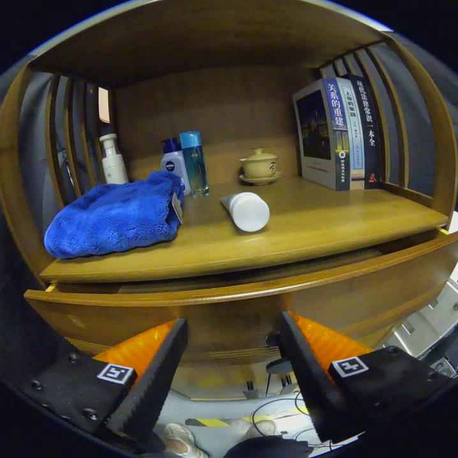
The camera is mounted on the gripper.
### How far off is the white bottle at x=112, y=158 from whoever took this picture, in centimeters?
Somewhere near 35.6 cm.

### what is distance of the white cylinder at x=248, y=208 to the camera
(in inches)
It's 8.3 in away.

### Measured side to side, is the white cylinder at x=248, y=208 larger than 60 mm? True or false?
false

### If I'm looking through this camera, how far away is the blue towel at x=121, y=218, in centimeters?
That's 20.3 cm.

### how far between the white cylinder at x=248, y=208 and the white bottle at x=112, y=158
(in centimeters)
The distance is about 33.8 cm.

